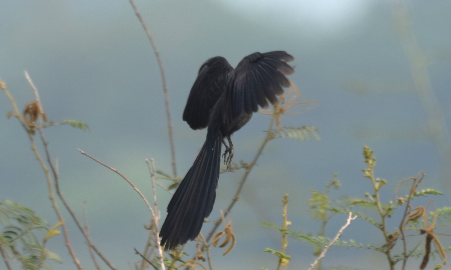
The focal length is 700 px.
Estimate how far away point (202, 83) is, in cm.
115.4
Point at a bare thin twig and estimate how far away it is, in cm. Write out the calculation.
Position in the image: (122, 177)
Endpoints: (78, 148), (153, 213)
Apparent size = √((153 - 78)² + (213 - 148)²) = 99 px
Physical size ≈ 11.3 cm
Distance = focal length × physical size / apparent size = 700 × 11.3 / 99 = 79.9 cm
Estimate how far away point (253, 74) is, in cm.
93.6
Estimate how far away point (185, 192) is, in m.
0.885
